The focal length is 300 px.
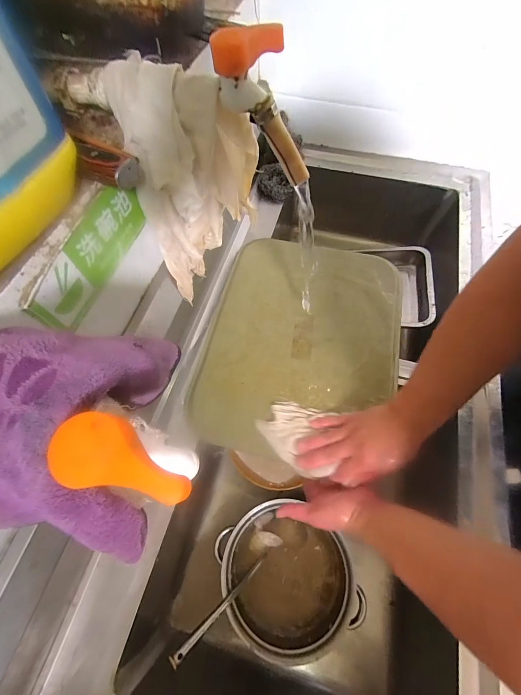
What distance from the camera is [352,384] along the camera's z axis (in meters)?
0.508

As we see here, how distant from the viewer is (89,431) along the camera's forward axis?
13.1 cm

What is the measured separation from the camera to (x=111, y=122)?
338 mm

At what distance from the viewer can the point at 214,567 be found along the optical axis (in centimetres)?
57.3

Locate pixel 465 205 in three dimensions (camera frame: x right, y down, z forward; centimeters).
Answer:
(49.6, -34.6, 71.9)

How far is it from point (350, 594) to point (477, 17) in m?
1.355

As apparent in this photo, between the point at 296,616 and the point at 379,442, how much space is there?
371 millimetres

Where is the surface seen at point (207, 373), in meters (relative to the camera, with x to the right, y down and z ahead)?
(-0.091, 0.045, 0.513)

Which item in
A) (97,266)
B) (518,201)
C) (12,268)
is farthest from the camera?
(518,201)

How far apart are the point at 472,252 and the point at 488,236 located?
0.180ft

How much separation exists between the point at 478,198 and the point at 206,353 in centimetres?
75.0

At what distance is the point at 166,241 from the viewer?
0.413 metres

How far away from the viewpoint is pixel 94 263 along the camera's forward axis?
12.81 inches

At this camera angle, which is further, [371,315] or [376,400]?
[371,315]

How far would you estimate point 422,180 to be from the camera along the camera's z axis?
0.771 metres

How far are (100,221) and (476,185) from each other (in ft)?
2.826

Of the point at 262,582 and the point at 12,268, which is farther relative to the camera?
the point at 262,582

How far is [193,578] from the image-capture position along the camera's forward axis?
55.9cm

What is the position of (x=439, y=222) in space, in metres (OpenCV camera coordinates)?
(0.468, -0.328, 0.778)

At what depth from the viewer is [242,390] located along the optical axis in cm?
50.7

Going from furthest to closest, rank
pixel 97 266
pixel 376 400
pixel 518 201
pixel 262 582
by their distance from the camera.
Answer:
pixel 518 201
pixel 262 582
pixel 376 400
pixel 97 266

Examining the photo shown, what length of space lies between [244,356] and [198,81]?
366 millimetres
